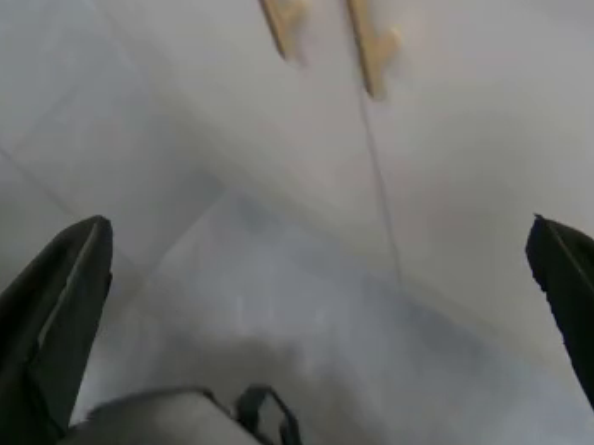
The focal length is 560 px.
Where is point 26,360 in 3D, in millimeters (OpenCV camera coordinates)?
(-40, 21, 81)

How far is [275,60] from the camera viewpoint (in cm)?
47.0

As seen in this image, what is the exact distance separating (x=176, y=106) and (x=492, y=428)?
0.64 metres

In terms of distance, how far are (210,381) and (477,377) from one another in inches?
17.05

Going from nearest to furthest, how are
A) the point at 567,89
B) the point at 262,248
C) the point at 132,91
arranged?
the point at 567,89 < the point at 132,91 < the point at 262,248

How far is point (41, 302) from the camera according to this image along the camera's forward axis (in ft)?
0.30

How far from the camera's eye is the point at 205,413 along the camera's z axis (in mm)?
699

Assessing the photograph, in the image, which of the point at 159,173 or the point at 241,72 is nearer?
the point at 241,72

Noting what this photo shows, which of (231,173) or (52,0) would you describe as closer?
(52,0)

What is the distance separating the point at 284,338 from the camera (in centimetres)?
94.2

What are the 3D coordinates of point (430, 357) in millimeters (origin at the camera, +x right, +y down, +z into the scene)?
(209, 211, 867)

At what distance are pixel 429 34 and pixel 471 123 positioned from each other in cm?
7.5

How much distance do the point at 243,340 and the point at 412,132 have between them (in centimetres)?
62.0

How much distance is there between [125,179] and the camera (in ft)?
2.73

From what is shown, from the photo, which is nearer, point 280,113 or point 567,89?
point 567,89

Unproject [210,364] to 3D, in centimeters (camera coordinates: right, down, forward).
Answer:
(-14.9, 24.7, 95.6)

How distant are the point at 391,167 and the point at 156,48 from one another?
0.31 meters

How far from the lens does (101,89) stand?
2.351 ft

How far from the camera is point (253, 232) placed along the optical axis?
1.06 meters

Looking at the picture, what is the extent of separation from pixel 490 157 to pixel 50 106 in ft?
1.74

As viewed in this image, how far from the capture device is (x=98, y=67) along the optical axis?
69.9 cm

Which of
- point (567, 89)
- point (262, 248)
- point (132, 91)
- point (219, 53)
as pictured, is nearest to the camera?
point (567, 89)

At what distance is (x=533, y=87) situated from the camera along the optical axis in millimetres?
320
